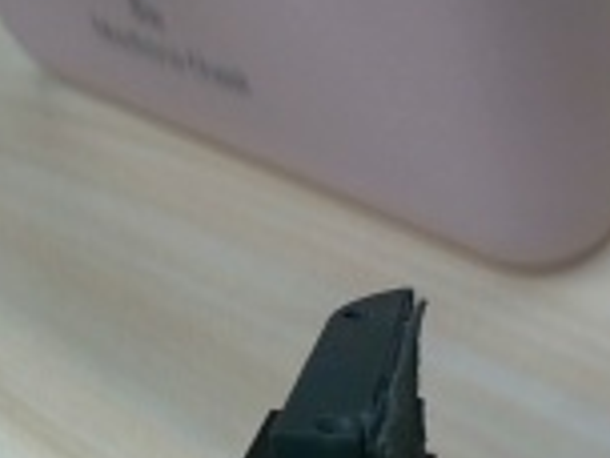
Q1. Is the point at (563, 122) or the point at (154, 259) the nearer one? Answer in a sentence.
A1. For the point at (563, 122) versus the point at (154, 259), closer to the camera is the point at (563, 122).

Q2. Depth comparison between the point at (174, 371) and the point at (451, 154): which is farther? Answer in a sentence.
A2. In terms of distance to the camera, between the point at (174, 371) and the point at (451, 154) the larger belongs to the point at (174, 371).

Q3. How distant is the point at (563, 251) from the point at (519, 138)? Answer in a sentence.
A3. A string stretched from the point at (519, 138) to the point at (563, 251) would measure 3.4 centimetres.

Q4. Checking: how far is the point at (519, 138) from my camera right now? Answer in a sentence.
A4. The point at (519, 138) has a depth from the camera of 15.8 centimetres.

Q5. Camera distance of the point at (447, 351)? Answer in a sentence.
A5. The depth at the point at (447, 351) is 18.0 centimetres.

Q6. From this vantage point, how far off is the point at (563, 251)? Answer in a sentence.
A6. The depth of the point at (563, 251) is 17.9 centimetres.

